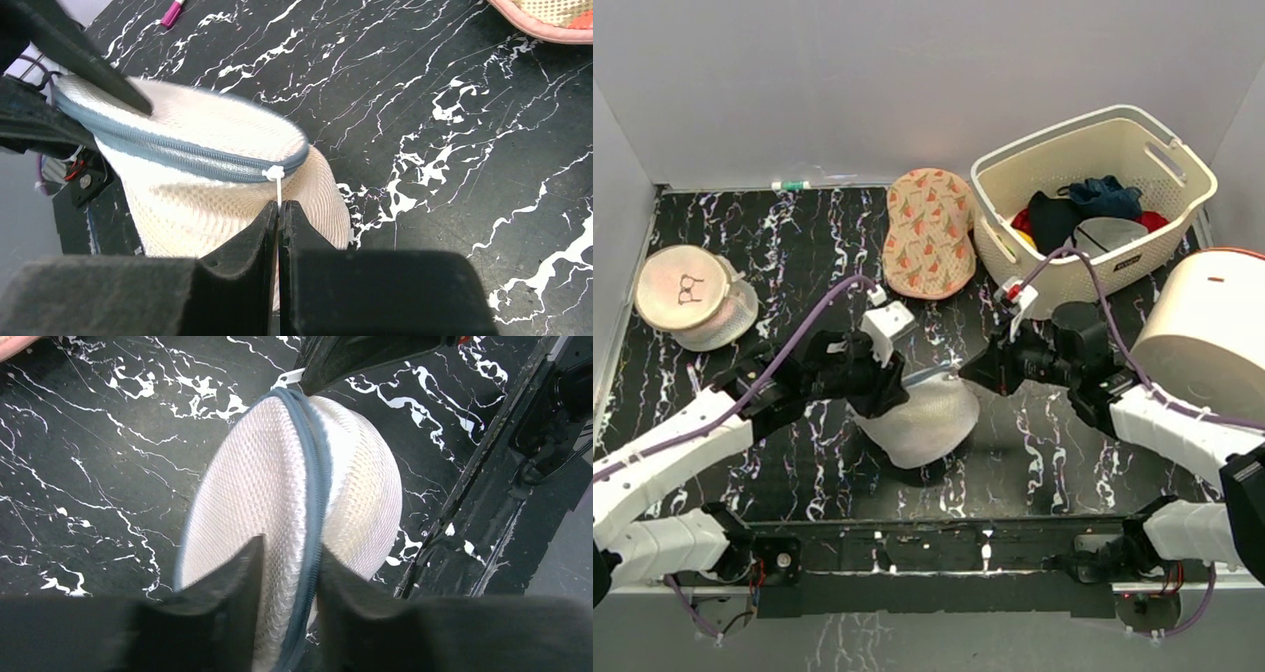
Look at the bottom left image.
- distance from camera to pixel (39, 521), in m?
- 0.258 metres
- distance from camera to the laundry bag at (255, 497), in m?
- 0.144 metres
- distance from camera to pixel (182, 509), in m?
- 0.279 metres
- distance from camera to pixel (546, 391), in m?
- 0.354 metres
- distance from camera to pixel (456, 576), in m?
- 0.324 metres
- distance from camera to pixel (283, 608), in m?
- 0.120 metres
